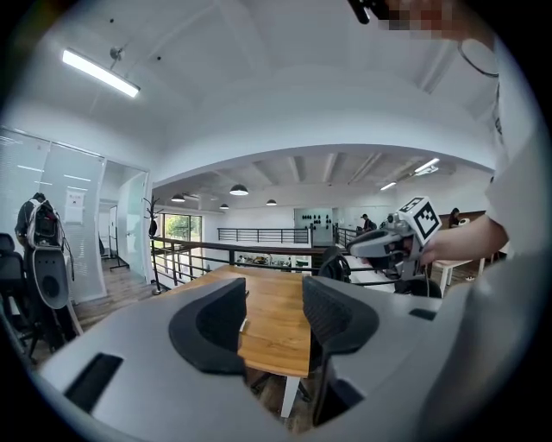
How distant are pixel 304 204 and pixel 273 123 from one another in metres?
5.68

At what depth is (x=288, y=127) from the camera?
143.5 centimetres

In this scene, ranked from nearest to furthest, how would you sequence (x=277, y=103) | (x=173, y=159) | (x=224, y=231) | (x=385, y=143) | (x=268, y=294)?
(x=268, y=294) → (x=385, y=143) → (x=277, y=103) → (x=173, y=159) → (x=224, y=231)

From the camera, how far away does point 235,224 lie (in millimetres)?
7727

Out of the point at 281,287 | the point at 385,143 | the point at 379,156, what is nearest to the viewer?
the point at 281,287

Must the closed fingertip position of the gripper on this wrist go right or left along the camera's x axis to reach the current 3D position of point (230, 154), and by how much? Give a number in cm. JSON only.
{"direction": "left", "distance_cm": 60.4}

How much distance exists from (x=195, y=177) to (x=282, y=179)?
13.477ft

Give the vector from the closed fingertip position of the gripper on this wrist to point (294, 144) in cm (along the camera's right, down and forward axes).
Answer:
(22.8, -91.6, 130.0)

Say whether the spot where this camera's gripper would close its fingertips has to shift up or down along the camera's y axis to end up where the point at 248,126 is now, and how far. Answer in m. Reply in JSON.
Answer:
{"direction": "up", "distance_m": 1.317}

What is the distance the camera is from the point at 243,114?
5.252 ft

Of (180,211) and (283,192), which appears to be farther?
(283,192)

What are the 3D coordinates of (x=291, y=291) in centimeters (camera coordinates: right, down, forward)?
(13.2, 56.5, 90.6)

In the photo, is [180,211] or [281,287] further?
[180,211]

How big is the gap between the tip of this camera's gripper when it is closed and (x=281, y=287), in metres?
1.02

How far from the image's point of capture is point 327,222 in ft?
22.14

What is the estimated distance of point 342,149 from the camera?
1373mm

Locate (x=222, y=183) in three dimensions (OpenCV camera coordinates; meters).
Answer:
(-2.628, -1.731, 6.244)

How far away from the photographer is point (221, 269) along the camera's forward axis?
51.36 inches

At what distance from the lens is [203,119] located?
1.80 m

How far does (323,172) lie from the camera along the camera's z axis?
5.54 meters

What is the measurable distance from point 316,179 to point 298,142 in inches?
212.18

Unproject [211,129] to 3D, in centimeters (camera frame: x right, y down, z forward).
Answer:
(-101.0, -140.9, 173.8)

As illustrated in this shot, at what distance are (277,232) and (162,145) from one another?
242.03 inches

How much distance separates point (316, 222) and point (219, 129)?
627.7 centimetres

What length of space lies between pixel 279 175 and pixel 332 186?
3001 millimetres

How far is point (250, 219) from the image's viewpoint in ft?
24.66

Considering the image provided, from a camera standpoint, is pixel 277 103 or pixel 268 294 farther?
pixel 277 103
